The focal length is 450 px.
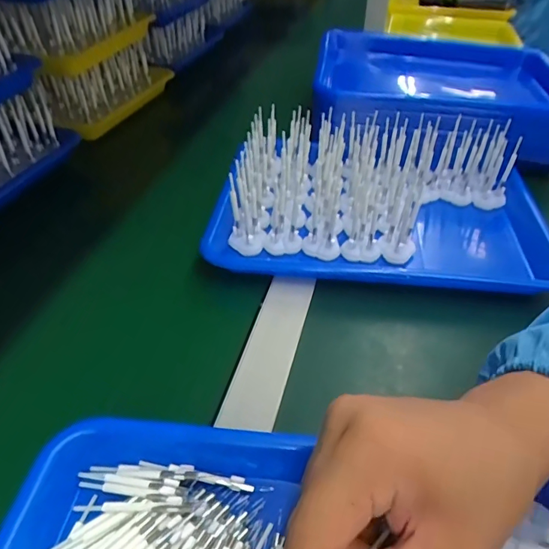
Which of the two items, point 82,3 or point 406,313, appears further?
point 82,3

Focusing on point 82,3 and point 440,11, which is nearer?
point 82,3

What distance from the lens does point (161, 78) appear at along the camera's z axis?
748mm

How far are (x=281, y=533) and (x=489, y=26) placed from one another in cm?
125.3

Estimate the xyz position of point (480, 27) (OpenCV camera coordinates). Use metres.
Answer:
(0.504, -0.602, 1.108)

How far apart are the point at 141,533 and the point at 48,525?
0.063 m

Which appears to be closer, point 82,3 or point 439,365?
point 439,365

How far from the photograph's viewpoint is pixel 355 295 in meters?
0.410

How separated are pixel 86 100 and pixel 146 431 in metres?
0.508

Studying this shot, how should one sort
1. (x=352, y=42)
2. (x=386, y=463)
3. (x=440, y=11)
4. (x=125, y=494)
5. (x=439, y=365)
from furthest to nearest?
1. (x=440, y=11)
2. (x=352, y=42)
3. (x=439, y=365)
4. (x=125, y=494)
5. (x=386, y=463)

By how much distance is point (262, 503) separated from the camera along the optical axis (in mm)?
259

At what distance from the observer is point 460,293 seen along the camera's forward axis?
1.333ft

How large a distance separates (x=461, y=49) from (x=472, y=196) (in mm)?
347

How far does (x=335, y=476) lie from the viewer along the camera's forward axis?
6.49 inches

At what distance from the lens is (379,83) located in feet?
2.379

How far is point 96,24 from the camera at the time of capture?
2.087ft

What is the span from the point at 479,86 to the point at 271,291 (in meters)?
0.538

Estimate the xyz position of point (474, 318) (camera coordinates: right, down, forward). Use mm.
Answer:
(178, 39, 389)

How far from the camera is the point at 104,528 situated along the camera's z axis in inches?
9.72

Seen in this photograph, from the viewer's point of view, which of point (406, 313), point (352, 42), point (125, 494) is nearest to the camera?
point (125, 494)

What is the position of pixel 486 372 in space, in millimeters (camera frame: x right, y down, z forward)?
(136, 63, 278)

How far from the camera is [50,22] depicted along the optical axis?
58.2 cm

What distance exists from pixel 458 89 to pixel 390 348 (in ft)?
1.726
